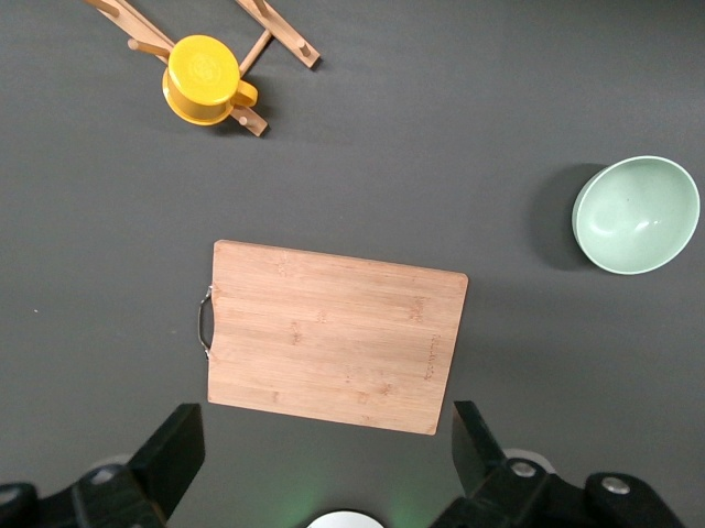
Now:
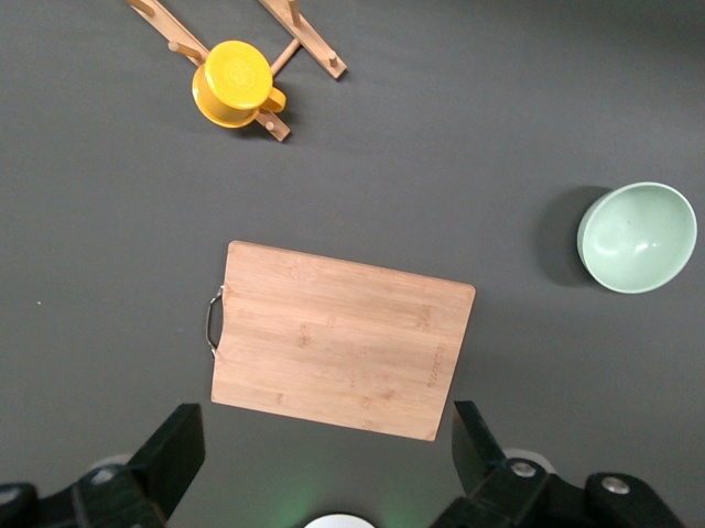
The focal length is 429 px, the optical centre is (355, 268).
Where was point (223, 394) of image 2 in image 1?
[218, 394]
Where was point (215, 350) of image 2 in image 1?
[208, 350]
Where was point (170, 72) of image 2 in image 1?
[144, 72]
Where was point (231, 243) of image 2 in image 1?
[217, 242]
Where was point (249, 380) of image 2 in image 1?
[244, 379]
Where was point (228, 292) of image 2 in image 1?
[217, 291]
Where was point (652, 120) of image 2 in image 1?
[648, 89]
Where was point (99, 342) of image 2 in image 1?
[96, 347]
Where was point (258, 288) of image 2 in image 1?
[246, 287]
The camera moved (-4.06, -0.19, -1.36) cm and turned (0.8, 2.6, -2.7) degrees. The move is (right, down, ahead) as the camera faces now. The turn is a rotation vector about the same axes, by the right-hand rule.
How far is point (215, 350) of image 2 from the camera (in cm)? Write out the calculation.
Match in image 1: (208, 350)
Lens distortion: small
Corrected for the turn = (208, 350) rotated by (-0.8, -2.6, 2.7) degrees = (182, 350)
Shift in x = 182 - 215 = -33 px
Pixels from centre = 182 - 355 = -173 px
Depth = (focal length · move right - pixels from centre · move ahead) / shift = (429 · (-4.06) - (-173) · (-1.36)) / (-33) = (-1741.74 - 235.28) / (-33) = -1977.02 / (-33) = 59.9 cm
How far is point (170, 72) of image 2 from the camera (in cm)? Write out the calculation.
Match in image 1: (144, 72)
Lens distortion: small
Corrected for the turn = (144, 72) rotated by (-0.8, -2.6, 2.7) degrees = (130, 64)
Shift in x = 130 - 170 = -40 px
Pixels from centre = 130 - 355 = -225 px
Depth = (focal length · move right - pixels from centre · move ahead) / shift = (429 · (-4.06) - (-225) · (-1.36)) / (-40) = (-1741.74 - 306) / (-40) = -2047.74 / (-40) = 51.2 cm
